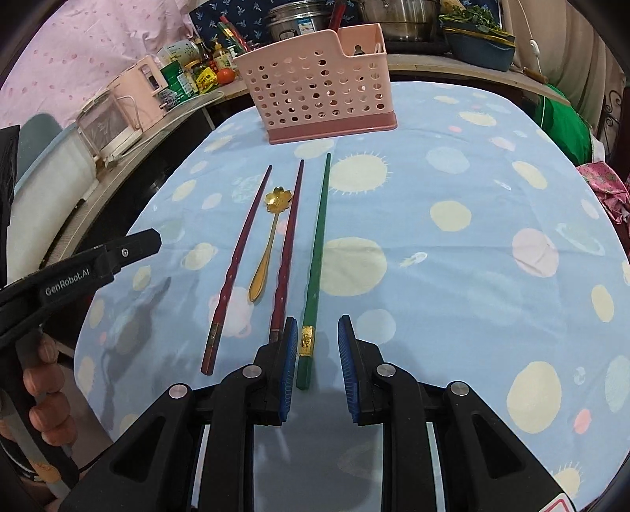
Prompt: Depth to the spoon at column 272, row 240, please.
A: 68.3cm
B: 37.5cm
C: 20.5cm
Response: C

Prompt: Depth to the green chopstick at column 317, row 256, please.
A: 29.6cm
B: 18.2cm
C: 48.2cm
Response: B

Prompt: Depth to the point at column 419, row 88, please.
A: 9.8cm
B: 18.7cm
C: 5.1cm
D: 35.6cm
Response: D

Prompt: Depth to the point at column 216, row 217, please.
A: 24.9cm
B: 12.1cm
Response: A

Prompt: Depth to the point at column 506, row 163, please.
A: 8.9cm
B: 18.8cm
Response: B

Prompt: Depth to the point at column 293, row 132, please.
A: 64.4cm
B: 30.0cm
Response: B

